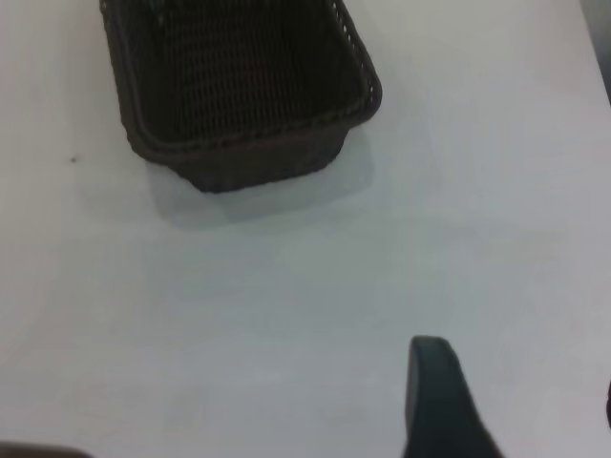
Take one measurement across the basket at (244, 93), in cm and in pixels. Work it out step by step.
True size ~ 19.8 cm
Edge pixels: (118, 95), (381, 95)
Size in the image = 381 - 118 = 263 px
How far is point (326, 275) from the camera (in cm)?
48.1
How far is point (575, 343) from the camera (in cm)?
45.6
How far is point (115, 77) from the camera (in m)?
0.45
